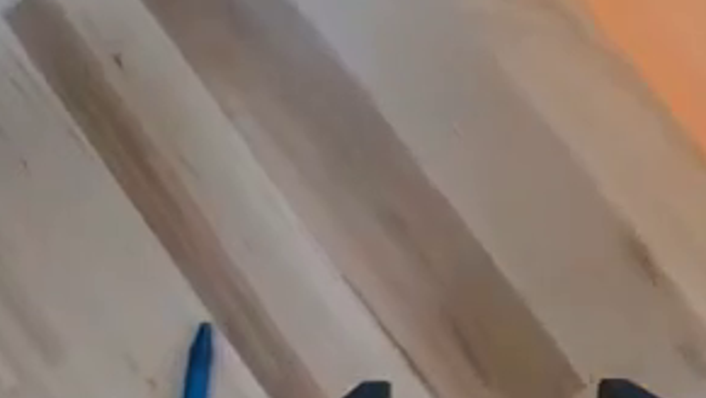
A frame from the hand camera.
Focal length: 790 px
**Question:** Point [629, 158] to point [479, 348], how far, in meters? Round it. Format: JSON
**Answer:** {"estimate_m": 0.08}

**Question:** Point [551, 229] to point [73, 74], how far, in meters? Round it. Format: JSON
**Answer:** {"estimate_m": 0.18}

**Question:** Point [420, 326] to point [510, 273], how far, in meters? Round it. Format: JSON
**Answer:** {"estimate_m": 0.04}

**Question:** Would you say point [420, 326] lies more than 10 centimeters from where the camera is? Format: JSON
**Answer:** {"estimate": true}

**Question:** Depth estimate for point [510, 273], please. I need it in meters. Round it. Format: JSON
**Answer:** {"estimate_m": 0.26}

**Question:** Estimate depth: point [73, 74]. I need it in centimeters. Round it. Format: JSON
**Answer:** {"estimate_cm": 30}

